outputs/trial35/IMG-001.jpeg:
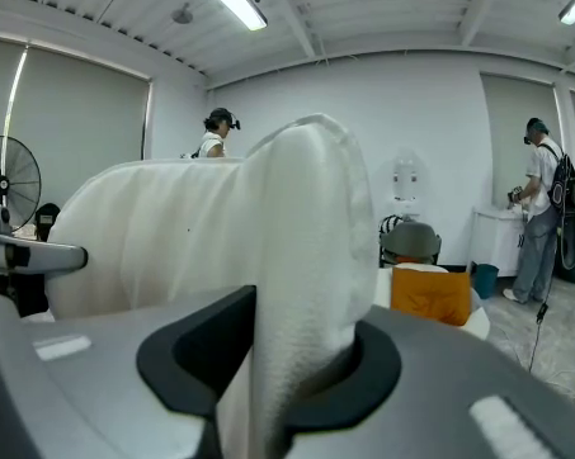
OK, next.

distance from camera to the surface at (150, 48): 5 ft.
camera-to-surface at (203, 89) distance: 8 ft.
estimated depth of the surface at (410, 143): 6 ft.
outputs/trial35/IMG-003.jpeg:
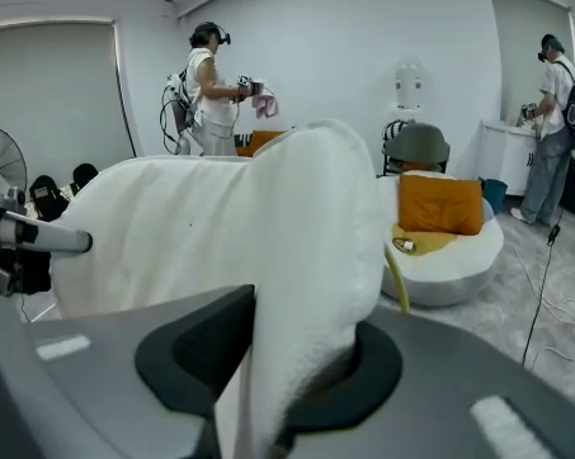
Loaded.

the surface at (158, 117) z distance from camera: 6 ft.
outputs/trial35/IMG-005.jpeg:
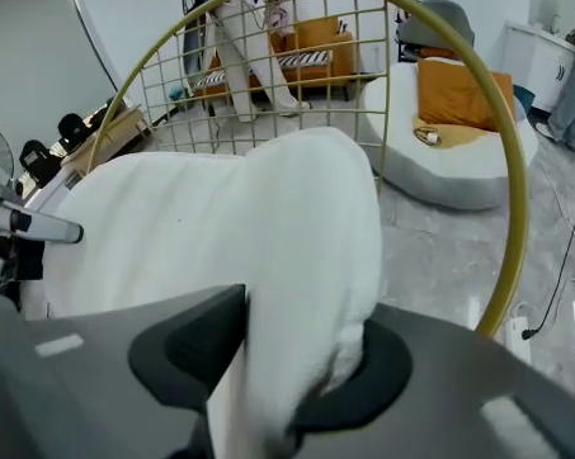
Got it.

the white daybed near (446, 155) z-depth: 2 ft.
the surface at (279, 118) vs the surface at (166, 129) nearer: The surface at (279, 118).
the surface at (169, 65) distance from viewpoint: 6 ft.
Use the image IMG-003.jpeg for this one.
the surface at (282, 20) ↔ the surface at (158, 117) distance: 7 ft.
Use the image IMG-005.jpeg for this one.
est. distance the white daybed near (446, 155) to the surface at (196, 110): 8 ft.
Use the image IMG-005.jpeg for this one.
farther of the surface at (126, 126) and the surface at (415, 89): The surface at (126, 126).
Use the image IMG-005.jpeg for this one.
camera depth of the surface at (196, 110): 6 ft.
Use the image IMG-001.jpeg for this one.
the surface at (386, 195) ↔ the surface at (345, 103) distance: 4 ft.
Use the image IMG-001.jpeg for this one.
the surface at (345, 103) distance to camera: 7 ft.
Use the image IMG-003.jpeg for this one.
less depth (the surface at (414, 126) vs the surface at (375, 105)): The surface at (414, 126).
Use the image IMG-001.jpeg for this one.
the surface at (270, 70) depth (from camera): 7 ft.
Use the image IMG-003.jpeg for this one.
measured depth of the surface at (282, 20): 5 ft.
